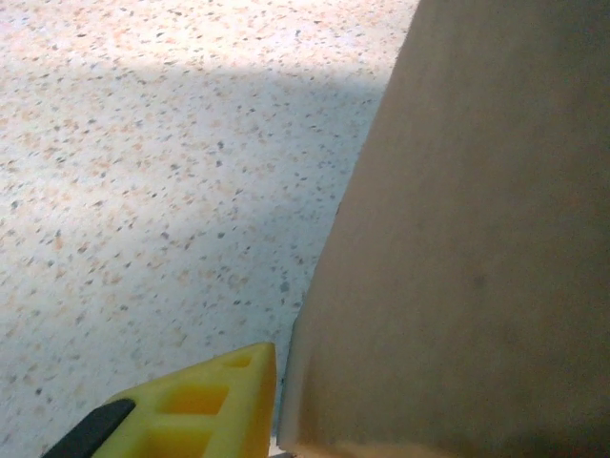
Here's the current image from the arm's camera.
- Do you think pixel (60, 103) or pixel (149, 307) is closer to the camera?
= pixel (149, 307)
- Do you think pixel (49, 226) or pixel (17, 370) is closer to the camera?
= pixel (17, 370)
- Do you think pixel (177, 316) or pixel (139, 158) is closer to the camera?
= pixel (177, 316)
